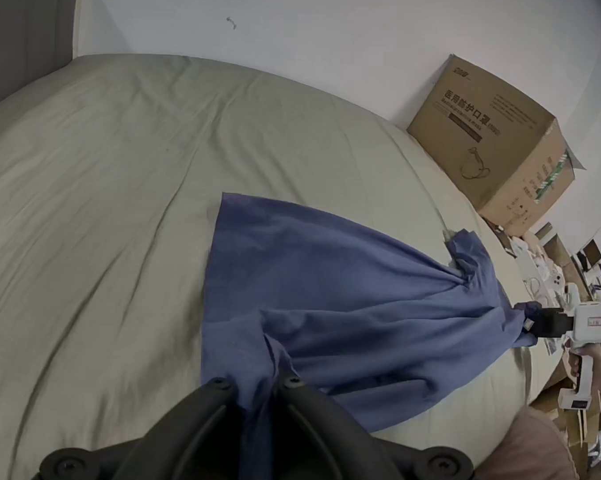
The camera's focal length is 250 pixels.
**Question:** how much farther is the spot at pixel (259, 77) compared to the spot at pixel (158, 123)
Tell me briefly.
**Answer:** Around 41.3 centimetres deeper.

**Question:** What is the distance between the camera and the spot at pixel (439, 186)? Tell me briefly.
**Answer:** The spot at pixel (439, 186) sits about 69.6 centimetres away.

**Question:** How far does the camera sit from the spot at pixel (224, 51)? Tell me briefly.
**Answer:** Roughly 75.4 centimetres.

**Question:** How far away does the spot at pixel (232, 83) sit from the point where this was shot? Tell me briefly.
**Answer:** 57.5 centimetres, roughly.

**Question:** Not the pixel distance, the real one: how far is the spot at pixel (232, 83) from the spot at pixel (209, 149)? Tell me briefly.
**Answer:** Roughly 39.6 centimetres.

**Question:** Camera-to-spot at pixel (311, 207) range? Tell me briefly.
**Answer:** That's 31.2 centimetres.

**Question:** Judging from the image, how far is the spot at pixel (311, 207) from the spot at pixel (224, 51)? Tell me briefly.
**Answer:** I'd say 85.3 centimetres.

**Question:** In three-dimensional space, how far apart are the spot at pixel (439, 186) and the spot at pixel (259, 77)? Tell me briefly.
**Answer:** It's about 66.1 centimetres.

